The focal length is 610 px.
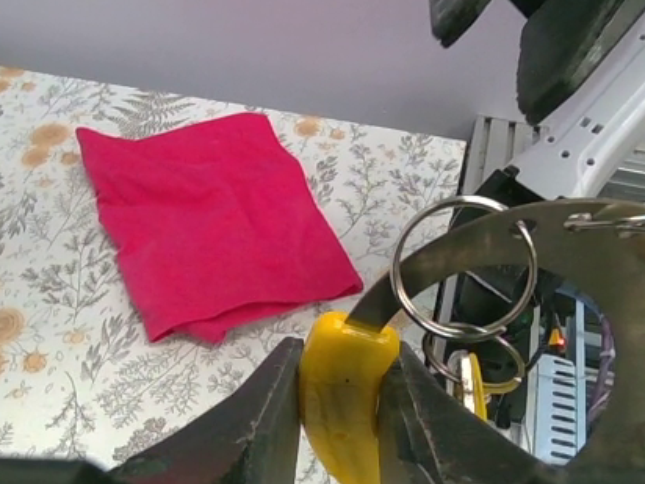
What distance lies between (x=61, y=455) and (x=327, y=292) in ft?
0.82

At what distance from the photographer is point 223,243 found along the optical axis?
0.57 metres

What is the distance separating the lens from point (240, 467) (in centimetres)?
7.3

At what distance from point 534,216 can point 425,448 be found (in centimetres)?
3.9

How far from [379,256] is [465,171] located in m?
0.17

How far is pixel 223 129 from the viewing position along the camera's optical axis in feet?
2.32

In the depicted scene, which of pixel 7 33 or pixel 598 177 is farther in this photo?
pixel 7 33

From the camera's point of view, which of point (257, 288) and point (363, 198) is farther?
point (363, 198)

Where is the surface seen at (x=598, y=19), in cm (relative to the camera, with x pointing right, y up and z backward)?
(5.6, 4.5, -12.2)

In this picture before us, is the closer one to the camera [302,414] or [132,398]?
[302,414]

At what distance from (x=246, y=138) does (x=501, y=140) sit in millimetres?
300

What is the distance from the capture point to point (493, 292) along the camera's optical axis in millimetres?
462

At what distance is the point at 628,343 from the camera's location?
0.11 m

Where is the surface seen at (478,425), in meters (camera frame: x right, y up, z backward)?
(0.024, -0.028, -0.090)

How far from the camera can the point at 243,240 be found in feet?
1.87

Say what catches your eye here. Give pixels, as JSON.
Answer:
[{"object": "keyring", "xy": [467, 331]}]

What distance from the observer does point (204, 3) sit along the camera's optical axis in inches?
29.72

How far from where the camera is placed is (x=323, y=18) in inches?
28.62
